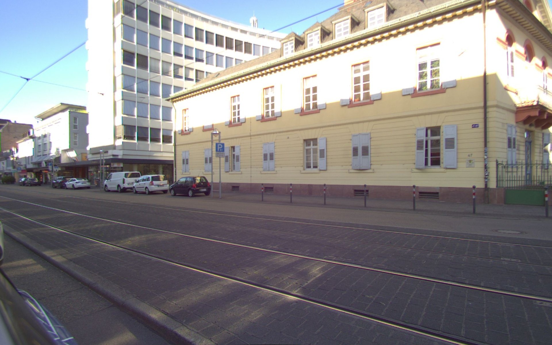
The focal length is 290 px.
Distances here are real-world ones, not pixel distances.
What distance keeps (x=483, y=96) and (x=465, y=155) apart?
8.70ft

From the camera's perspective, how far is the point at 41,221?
30.8 ft

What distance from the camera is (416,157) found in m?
14.7

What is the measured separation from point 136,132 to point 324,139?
98.4 ft

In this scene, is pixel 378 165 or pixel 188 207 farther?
pixel 378 165

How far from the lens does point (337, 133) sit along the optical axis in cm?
1751

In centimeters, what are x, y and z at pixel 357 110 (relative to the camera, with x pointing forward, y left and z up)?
(1669, -497, 347)

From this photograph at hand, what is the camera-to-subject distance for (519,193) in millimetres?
12236

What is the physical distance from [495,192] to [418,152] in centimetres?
361

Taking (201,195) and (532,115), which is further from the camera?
(201,195)

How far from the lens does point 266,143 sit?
69.3 ft

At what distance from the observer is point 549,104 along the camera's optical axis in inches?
554

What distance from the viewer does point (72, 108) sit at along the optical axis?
178 ft

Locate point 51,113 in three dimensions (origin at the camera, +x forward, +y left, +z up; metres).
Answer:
(58.89, 45.17, 11.48)

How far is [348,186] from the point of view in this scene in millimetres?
17055

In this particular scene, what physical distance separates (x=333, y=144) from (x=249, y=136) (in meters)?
7.21

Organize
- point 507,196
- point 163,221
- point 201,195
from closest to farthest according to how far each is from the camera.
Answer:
point 163,221 < point 507,196 < point 201,195

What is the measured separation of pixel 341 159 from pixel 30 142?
257 feet

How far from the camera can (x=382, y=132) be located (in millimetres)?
15789

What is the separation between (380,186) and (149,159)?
33539mm

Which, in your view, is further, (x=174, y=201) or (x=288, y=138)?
(x=288, y=138)

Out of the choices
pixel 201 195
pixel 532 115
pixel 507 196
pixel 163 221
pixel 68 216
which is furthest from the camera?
pixel 201 195

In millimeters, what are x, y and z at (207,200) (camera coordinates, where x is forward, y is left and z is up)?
(18139, 4065, -1807)
